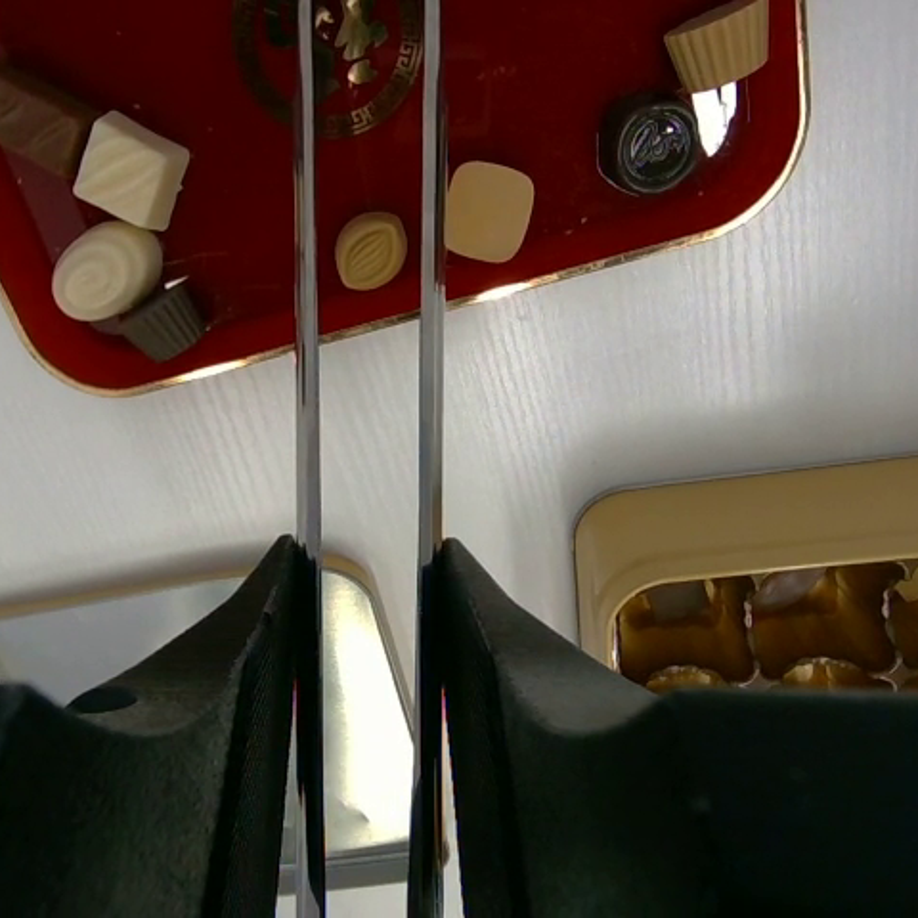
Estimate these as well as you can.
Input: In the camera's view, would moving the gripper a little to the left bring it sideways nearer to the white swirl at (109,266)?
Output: yes
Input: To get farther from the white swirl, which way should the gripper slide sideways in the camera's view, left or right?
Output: right
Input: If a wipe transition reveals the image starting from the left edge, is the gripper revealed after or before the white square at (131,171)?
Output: after
